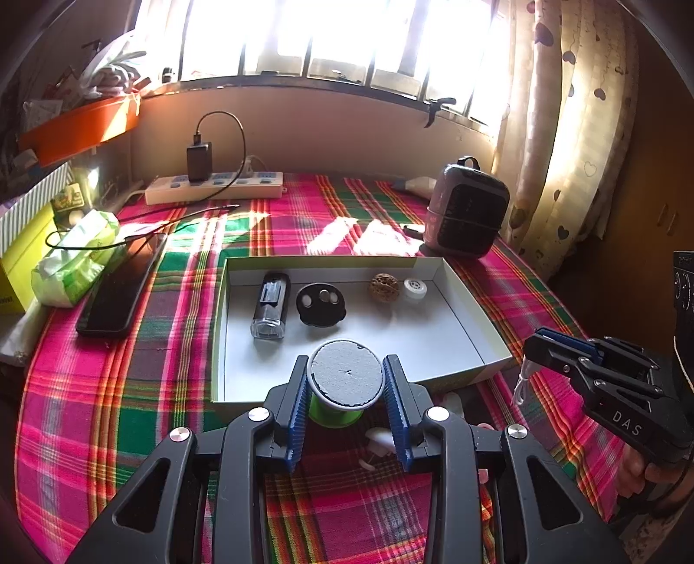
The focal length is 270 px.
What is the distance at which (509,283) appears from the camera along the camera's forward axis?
367mm

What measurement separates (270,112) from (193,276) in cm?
41.3

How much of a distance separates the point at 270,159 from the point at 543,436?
658 mm

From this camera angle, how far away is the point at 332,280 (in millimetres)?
282

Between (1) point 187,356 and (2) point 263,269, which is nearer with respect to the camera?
(1) point 187,356

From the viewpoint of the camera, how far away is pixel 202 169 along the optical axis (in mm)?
372

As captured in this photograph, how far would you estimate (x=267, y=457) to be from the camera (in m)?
0.06

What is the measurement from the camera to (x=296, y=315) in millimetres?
242

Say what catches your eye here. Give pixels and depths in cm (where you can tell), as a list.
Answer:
- green thread spool (342, 392)
- white cardboard tray (456, 283): 28.1 cm

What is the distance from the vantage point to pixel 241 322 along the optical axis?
0.735 feet

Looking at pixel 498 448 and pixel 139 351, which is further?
pixel 139 351

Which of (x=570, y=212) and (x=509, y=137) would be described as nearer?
(x=509, y=137)

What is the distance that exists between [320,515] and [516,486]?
5.38 inches

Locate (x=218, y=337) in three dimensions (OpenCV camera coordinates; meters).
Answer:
(-0.094, 0.031, 0.179)

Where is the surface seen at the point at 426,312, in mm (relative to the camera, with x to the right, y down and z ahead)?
(85, 19, 278)

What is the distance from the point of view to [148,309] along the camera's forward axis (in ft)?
0.69

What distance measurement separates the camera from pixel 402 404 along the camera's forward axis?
3.25 inches

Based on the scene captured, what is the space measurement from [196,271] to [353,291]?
0.17 meters
